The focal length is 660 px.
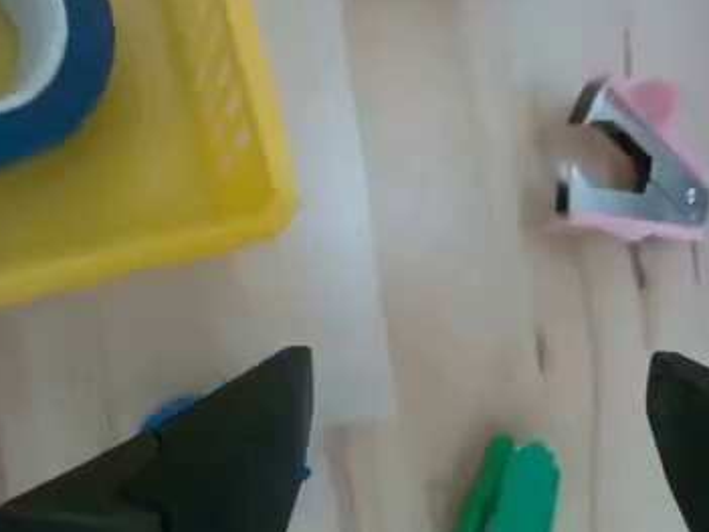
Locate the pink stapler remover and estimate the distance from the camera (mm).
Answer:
(635, 181), 182 mm

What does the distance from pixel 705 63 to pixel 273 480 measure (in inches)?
7.23

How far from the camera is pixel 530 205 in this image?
183mm

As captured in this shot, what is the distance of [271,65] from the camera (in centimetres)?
17.3

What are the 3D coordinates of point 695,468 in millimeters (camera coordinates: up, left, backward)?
(-28, -47, -86)

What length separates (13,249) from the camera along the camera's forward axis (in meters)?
0.163

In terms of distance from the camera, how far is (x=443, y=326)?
17.8cm

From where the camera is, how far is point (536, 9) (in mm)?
185

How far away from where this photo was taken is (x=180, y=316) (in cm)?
16.9

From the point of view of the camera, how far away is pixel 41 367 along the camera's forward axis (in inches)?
6.47

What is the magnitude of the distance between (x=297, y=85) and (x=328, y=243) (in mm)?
42

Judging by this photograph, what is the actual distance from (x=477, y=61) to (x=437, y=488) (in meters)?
0.119

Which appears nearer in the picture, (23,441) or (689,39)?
(23,441)

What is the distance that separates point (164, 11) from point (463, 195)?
0.089m

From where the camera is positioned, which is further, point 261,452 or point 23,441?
point 23,441

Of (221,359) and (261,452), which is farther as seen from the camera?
(221,359)

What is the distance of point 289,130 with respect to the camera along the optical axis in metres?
0.174

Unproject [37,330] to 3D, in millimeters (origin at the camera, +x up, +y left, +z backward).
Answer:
(-15, 75, -164)
